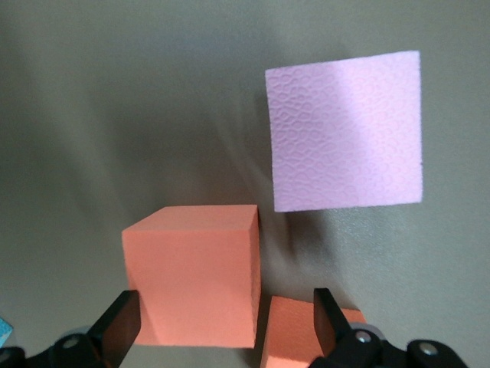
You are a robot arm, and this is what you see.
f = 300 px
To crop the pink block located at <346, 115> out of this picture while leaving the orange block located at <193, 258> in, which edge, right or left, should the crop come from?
right

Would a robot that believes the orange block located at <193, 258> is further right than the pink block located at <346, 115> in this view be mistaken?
yes

